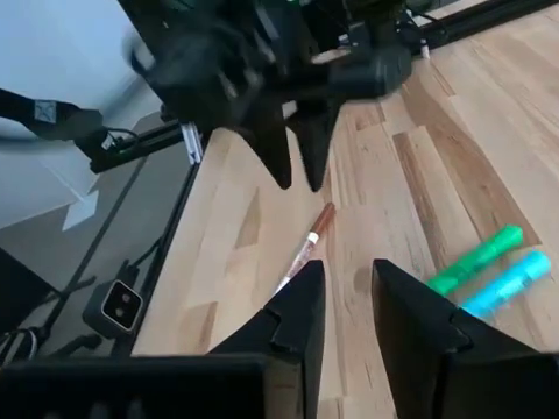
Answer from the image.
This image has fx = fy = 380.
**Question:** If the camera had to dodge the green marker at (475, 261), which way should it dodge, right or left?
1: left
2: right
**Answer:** 1: left

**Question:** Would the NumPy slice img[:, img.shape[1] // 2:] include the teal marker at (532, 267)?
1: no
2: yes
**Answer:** 2: yes

